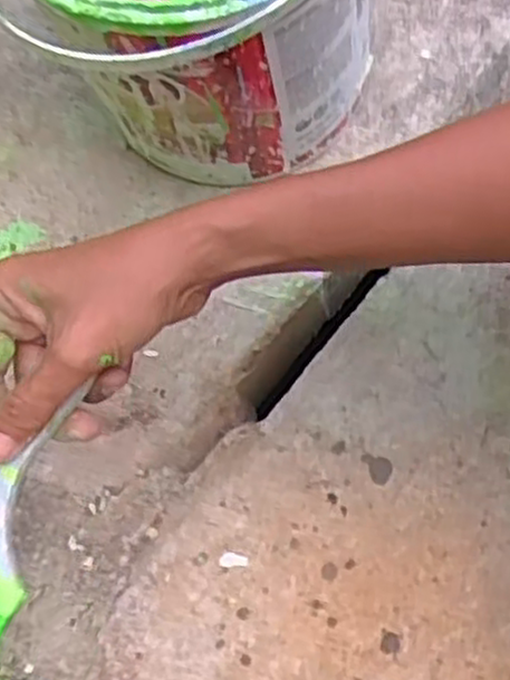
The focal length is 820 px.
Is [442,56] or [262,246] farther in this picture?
[442,56]

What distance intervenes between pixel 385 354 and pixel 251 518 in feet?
0.39

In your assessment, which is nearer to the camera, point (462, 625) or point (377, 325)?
point (462, 625)

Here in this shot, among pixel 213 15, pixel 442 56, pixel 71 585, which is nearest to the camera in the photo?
pixel 213 15

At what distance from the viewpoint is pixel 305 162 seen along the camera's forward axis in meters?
0.51

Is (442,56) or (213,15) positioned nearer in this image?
(213,15)

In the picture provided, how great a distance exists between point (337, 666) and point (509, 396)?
6.76 inches

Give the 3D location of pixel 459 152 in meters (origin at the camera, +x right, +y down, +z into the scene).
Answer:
(0.084, -0.077, 0.326)

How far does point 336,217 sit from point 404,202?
0.03m

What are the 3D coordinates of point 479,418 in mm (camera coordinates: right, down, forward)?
(127, 44, 454)

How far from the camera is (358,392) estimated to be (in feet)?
1.53

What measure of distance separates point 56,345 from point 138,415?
6.16 inches

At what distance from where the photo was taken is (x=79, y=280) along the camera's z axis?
0.35m

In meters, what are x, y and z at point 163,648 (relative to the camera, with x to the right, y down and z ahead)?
(-0.046, 0.162, 0.449)

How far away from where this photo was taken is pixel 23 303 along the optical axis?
0.36 meters

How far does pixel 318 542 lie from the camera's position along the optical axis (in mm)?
451

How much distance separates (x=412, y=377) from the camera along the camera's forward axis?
18.27 inches

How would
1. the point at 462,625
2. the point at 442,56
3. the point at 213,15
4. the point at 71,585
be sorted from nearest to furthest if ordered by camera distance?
the point at 213,15
the point at 462,625
the point at 71,585
the point at 442,56

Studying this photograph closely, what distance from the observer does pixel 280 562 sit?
45.1 cm

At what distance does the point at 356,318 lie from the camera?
48.1cm

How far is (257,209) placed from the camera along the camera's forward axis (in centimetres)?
34.4

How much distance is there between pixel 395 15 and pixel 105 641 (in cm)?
42.1

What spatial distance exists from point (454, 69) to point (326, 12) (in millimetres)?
165
